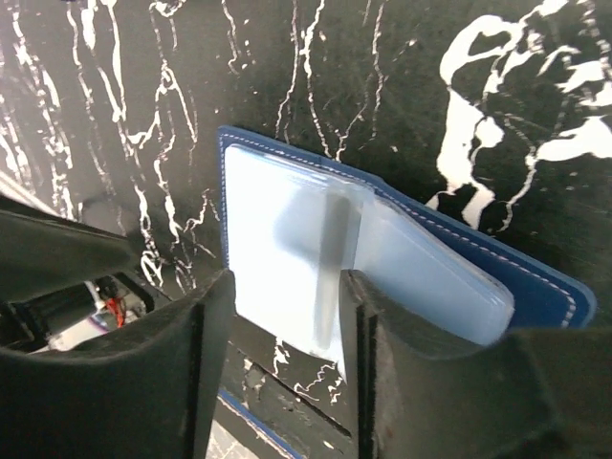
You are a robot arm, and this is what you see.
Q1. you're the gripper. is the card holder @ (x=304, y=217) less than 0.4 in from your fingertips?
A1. no

